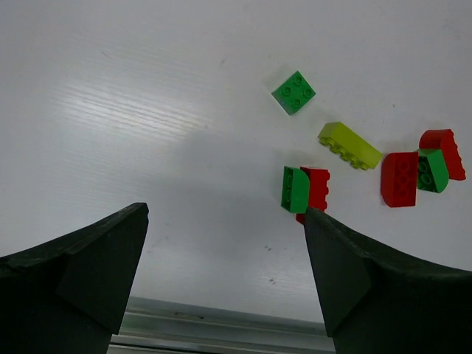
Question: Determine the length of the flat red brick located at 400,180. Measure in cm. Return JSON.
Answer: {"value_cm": 6.2}

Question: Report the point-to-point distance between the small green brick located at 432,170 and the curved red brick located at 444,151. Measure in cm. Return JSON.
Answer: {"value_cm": 2.5}

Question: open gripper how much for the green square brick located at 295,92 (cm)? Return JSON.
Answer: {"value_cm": 3.5}

